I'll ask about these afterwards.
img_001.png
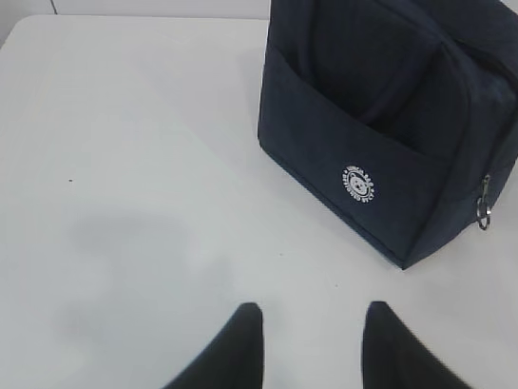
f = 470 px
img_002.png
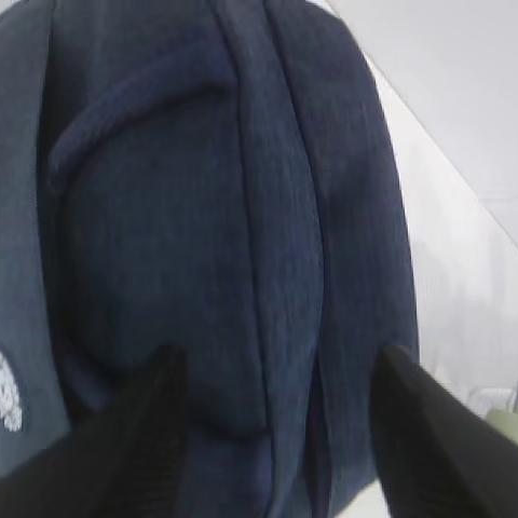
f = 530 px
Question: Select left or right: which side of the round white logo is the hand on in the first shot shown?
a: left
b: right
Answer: a

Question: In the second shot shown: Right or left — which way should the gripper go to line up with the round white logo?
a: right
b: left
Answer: b

